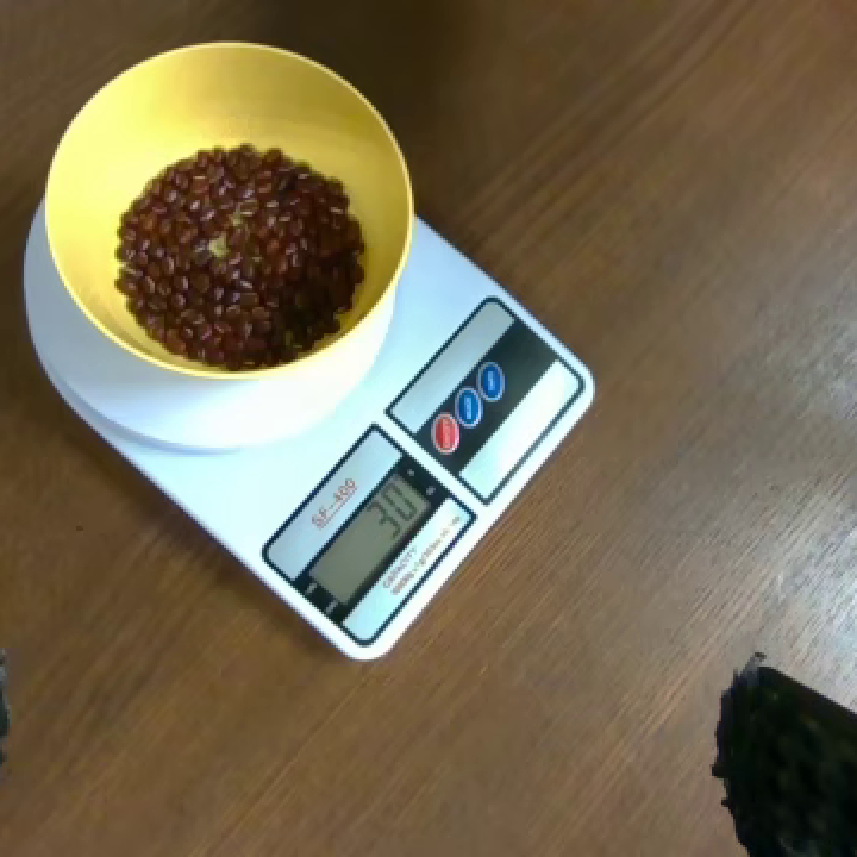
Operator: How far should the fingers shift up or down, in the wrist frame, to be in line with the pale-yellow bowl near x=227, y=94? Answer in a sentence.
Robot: The TCP, moving up or down in the tool frame to center on the pale-yellow bowl near x=227, y=94, needs to go 5.8 cm up.
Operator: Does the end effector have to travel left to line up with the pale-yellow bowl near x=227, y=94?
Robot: yes
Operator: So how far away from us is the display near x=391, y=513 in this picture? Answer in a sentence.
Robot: The display near x=391, y=513 is at a depth of 30.5 cm.
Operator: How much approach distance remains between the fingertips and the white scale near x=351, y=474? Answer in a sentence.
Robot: Looking down the gripper's axis, the fingertips are behind the white scale near x=351, y=474 by 19.4 cm.
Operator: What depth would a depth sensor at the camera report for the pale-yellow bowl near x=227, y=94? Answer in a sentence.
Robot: Along the camera's viewing axis, the pale-yellow bowl near x=227, y=94 is 28.2 cm out.
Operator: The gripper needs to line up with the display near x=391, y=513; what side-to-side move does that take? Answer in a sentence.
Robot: The off-center distance of the display near x=391, y=513 from the gripper centerline is 0.7 cm to the right.
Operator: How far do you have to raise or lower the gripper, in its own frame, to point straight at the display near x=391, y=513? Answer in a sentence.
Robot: The up/down offset of the display near x=391, y=513 from the tool axis, in the gripper frame, is 9.1 cm down.
